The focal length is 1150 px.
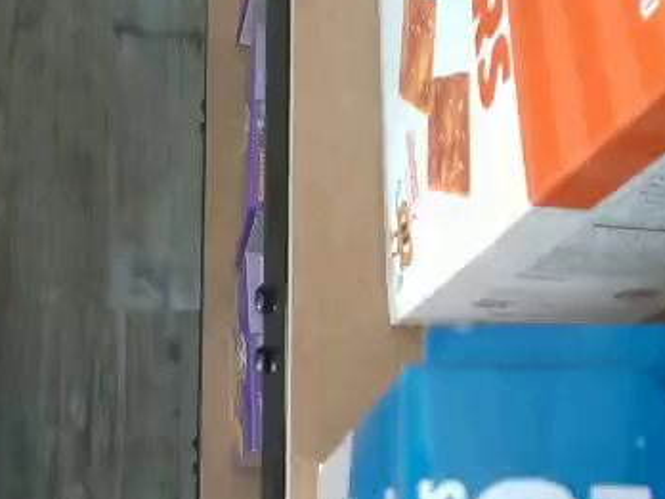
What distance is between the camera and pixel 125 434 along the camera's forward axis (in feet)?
3.36

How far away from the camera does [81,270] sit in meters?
1.06

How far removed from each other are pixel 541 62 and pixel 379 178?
0.486 ft

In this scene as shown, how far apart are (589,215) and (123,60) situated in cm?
94.6

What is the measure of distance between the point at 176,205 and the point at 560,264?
0.85 metres

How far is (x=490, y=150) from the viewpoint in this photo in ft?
0.76

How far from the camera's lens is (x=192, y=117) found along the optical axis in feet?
3.63

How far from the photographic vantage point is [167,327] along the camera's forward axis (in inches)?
41.52

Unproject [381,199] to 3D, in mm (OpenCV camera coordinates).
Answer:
(15, -15, 344)

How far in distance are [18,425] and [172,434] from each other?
0.433 ft

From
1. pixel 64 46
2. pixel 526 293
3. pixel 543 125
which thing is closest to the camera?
pixel 543 125

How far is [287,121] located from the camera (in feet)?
1.23

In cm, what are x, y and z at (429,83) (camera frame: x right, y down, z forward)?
(2.3, -4.0, 27.9)

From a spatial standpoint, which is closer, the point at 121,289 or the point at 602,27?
the point at 602,27

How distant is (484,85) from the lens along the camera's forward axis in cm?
23.5

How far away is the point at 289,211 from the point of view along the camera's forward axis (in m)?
0.34

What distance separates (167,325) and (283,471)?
71.0 cm

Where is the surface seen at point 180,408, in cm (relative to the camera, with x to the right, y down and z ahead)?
(-13.7, 14.3, 103.8)

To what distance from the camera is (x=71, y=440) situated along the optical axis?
1.02m

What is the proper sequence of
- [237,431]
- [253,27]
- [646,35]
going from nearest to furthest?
[646,35]
[237,431]
[253,27]

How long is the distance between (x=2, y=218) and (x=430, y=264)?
32.87 inches

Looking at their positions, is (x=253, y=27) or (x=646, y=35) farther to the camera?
(x=253, y=27)
